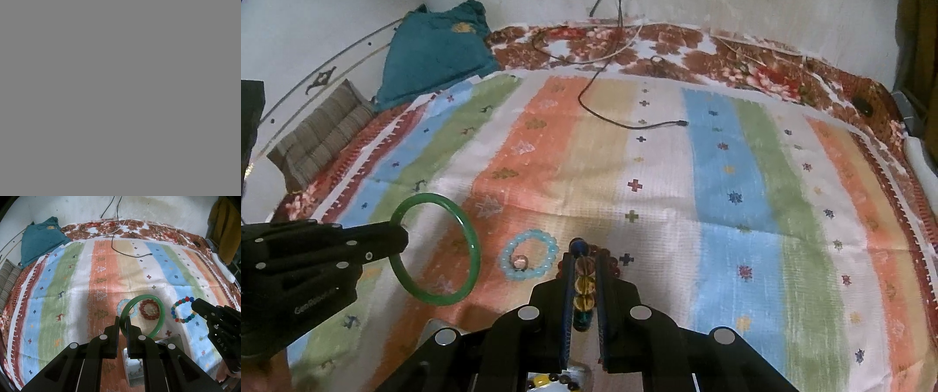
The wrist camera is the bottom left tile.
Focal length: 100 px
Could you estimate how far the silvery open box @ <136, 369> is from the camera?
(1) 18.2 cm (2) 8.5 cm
1
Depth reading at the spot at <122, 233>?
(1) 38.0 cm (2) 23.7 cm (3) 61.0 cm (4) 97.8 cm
3
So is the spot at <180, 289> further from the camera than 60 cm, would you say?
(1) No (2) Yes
1
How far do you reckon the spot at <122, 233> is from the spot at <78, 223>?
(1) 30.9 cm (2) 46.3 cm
2
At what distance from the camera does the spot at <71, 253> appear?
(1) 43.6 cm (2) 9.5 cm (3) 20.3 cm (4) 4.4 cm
1
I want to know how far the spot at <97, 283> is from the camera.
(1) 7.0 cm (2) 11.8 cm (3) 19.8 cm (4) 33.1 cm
4
